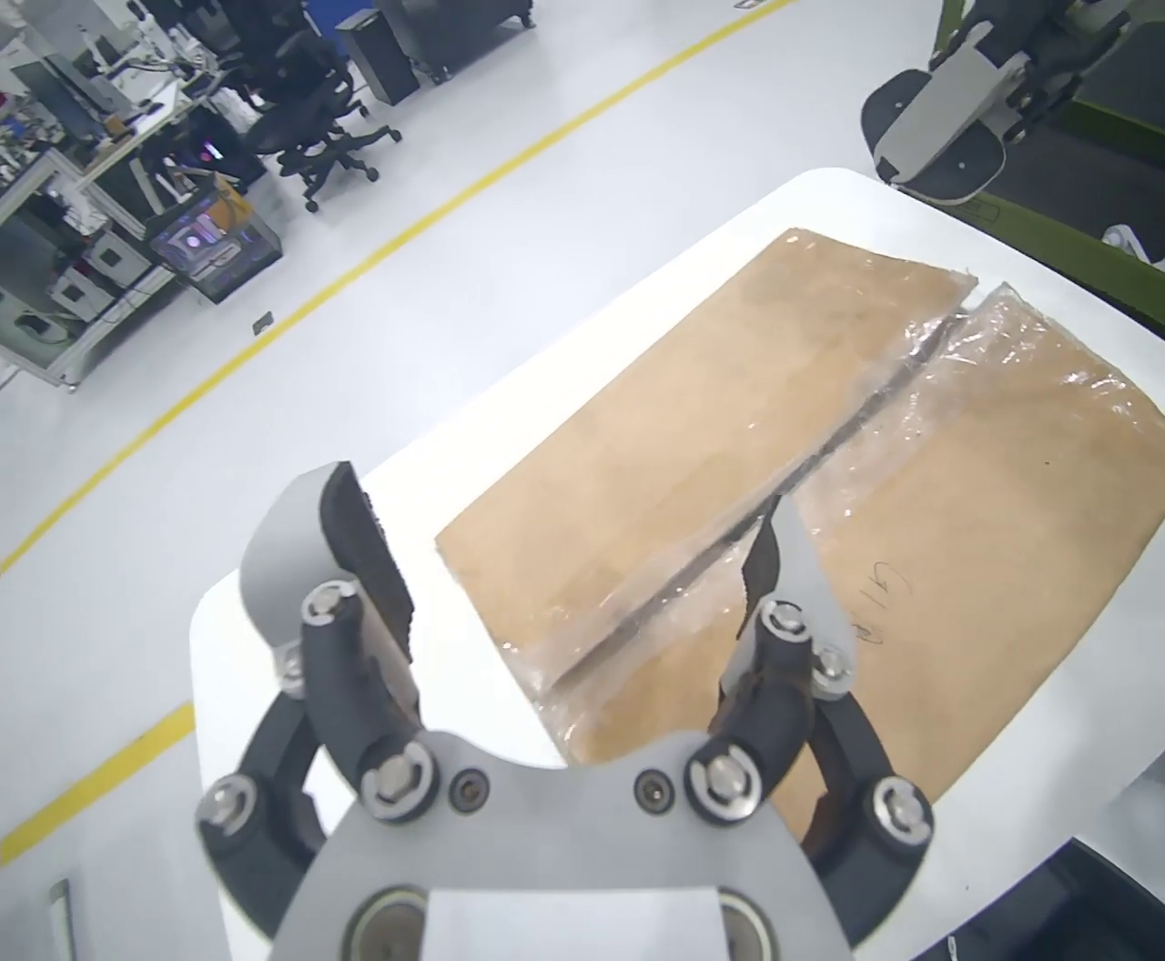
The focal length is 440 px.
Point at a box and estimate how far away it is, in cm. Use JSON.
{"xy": [726, 429], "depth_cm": 22.9}
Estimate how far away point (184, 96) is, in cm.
202.9
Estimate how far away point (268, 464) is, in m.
1.554
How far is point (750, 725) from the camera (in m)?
0.066
